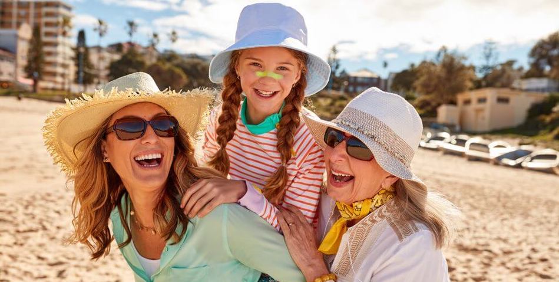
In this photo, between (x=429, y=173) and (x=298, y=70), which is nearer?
(x=298, y=70)

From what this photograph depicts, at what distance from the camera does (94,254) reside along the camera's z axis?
9.36 feet

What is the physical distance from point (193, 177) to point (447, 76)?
5342 cm

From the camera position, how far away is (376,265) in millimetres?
2084

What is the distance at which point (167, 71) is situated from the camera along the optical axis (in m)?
52.3

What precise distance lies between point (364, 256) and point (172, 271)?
41.2 inches

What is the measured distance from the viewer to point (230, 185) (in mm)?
2371

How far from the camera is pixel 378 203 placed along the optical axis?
93.3 inches

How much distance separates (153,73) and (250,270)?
5254 cm

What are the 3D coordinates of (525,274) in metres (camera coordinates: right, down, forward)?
(3.68, 1.99, 6.26)

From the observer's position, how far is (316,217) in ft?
9.91

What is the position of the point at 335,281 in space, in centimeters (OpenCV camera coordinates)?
(31, 78, 235)

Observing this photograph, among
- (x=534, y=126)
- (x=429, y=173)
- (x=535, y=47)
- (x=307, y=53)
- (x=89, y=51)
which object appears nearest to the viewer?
(x=307, y=53)

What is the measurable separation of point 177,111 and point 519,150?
89.5ft

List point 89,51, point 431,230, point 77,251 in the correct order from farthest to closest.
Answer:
point 89,51 > point 77,251 > point 431,230

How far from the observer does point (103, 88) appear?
2525 millimetres

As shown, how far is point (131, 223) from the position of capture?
2.74 metres

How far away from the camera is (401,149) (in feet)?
7.32

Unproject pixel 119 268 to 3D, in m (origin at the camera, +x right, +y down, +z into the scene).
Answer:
(-2.04, 1.63, 5.36)

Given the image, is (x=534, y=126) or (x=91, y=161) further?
(x=534, y=126)

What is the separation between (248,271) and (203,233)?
0.37m

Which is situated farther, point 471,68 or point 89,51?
point 89,51

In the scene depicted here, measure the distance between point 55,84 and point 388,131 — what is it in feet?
290
